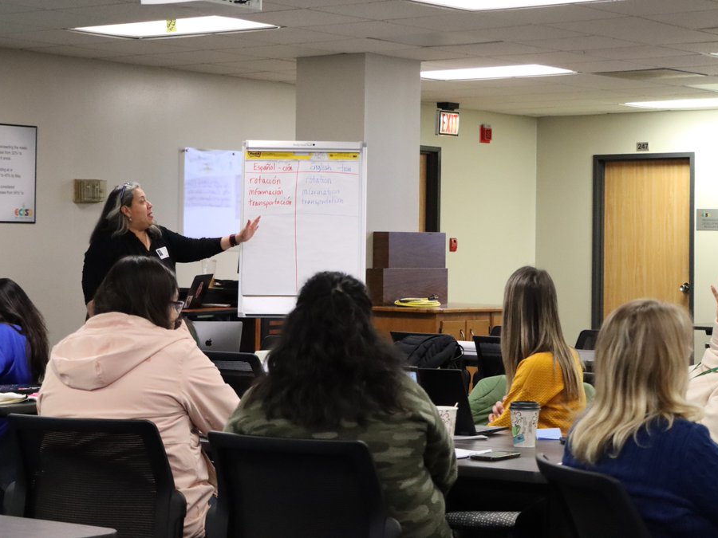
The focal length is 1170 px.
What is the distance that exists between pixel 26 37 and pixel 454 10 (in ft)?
9.86

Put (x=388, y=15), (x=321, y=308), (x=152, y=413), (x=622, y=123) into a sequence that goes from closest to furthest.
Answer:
(x=321, y=308) < (x=152, y=413) < (x=388, y=15) < (x=622, y=123)

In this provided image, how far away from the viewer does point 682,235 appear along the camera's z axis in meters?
11.8

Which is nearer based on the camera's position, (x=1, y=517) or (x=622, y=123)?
(x=1, y=517)

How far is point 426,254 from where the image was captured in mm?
8748

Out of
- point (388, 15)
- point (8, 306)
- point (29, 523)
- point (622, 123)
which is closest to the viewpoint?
point (29, 523)

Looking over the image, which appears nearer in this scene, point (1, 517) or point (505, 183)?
point (1, 517)

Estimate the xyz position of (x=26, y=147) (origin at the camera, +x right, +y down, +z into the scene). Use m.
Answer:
(-2.38, -0.88, 8.44)

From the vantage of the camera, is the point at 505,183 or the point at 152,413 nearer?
the point at 152,413

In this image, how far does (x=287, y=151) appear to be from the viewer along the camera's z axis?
761 cm

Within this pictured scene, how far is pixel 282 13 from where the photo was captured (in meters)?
6.85

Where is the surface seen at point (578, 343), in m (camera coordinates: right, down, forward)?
(1.31, 0.45, 6.93)

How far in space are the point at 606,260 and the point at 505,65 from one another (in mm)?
4098

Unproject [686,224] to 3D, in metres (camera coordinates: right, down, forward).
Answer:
(3.32, -0.45, 11.77)

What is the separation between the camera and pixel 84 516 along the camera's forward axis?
2.95 metres

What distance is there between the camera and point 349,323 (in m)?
2.61

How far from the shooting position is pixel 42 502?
9.85 feet

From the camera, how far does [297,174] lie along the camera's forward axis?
7.57m

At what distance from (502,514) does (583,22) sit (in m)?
4.32

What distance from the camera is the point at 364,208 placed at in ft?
24.7

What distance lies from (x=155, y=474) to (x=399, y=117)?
5.94 m

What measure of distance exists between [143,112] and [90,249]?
10.6ft

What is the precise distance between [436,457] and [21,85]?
21.4 ft
